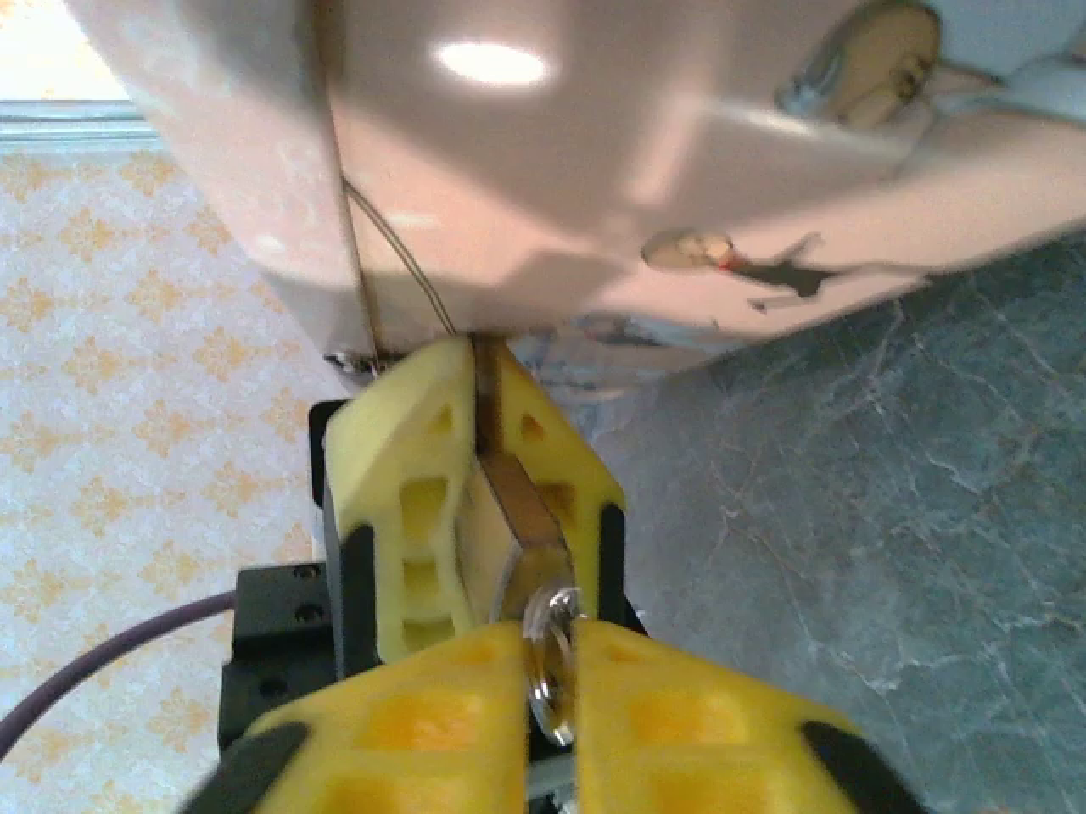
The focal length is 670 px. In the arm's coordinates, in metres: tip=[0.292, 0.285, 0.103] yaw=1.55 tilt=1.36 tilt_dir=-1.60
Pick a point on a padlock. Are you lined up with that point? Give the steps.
Padlock: pixel (506, 518)
Spot straight below the gripper: (1054, 566)
Error right in the picture ≈ -0.013 m
Error up in the picture ≈ 0.015 m
Picture right, in the arm's axes = (cos(yaw), sin(yaw)) = (cos(1.55), sin(1.55)) = (0.021, 1.000)
Picture up, in the arm's axes = (-sin(yaw), cos(yaw)) = (-1.000, 0.021)
Move = error right × picture right + error up × picture up = -0.013 × (0.021, 1.000) + 0.015 × (-1.000, 0.021) = (-0.015, -0.013) m
New position = tip + move = (0.292, 0.285) + (-0.015, -0.013) = (0.277, 0.272) m
Distance to move = √((-0.015)² + (-0.013)²) = 0.01985 m
Lined up (within 0.02 m)? 0.01985 < 0.02, so yes
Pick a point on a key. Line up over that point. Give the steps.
Key: pixel (547, 641)
Spot straight below the gripper: (1054, 566)
Error right in the picture ≈ 0.000 m
Error up in the picture ≈ 0.003 m
Picture right, in the arm's axes = (cos(yaw), sin(yaw)) = (cos(1.55), sin(1.55)) = (0.021, 1.000)
Picture up, in the arm's axes = (-sin(yaw), cos(yaw)) = (-1.000, 0.021)
Move = error right × picture right + error up × picture up = 0.000 × (0.021, 1.000) + 0.003 × (-1.000, 0.021) = (-0.003, 0.000) m
New position = tip + move = (0.292, 0.285) + (-0.003, 0.000) = (0.289, 0.285) m
Distance to move = √((-0.003)² + 0.000²) = 0.003 m
Lined up to begin with (within 0.02 m)? 0.003 < 0.02, so yes
